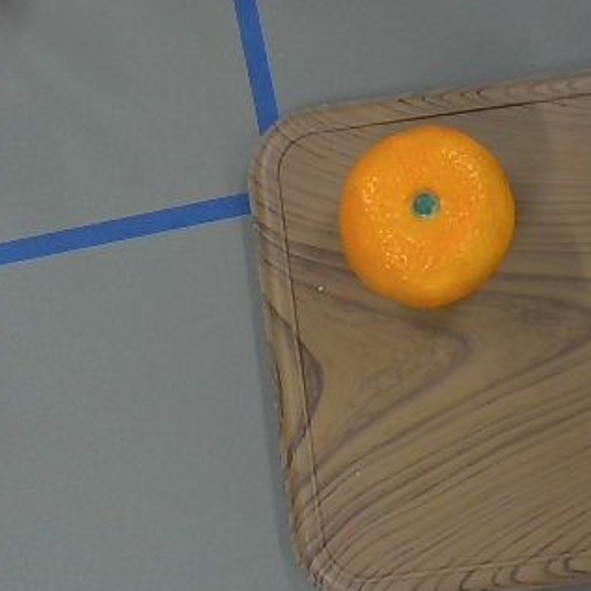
The orange at (424, 200) is approximately 0.068m in width.
